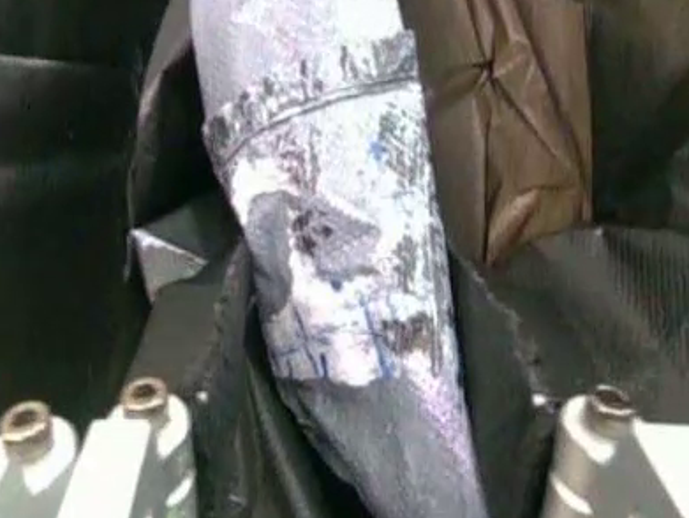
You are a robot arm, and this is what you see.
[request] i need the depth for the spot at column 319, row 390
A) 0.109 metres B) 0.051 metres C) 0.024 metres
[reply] A
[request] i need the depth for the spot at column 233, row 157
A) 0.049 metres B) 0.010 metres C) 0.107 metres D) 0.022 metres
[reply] C
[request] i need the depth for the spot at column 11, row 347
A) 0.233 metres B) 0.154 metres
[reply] B
